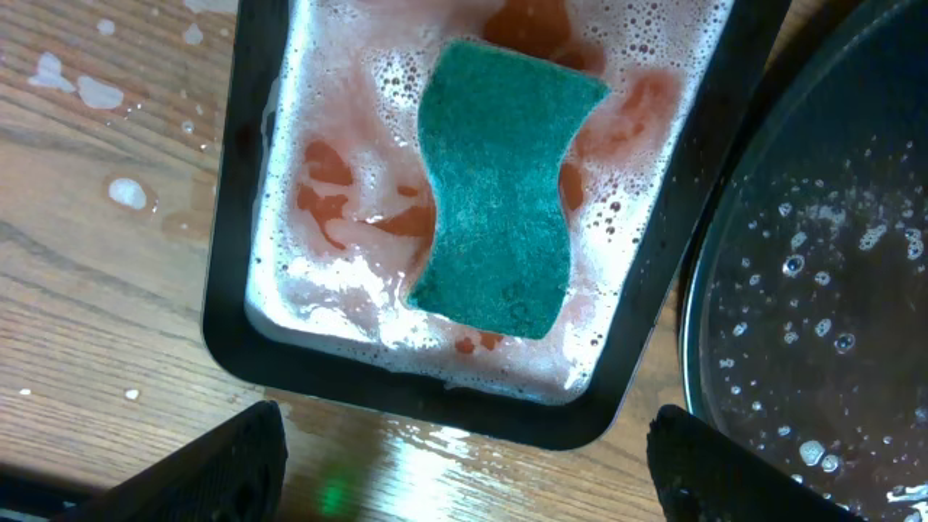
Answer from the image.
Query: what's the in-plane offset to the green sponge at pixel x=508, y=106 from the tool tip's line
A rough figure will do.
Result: right 16 millimetres, up 46 millimetres
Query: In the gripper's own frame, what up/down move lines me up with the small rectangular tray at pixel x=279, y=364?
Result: down 68 millimetres
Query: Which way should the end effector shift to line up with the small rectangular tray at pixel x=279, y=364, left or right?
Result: left
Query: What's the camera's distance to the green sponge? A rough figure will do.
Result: roughly 181 millimetres
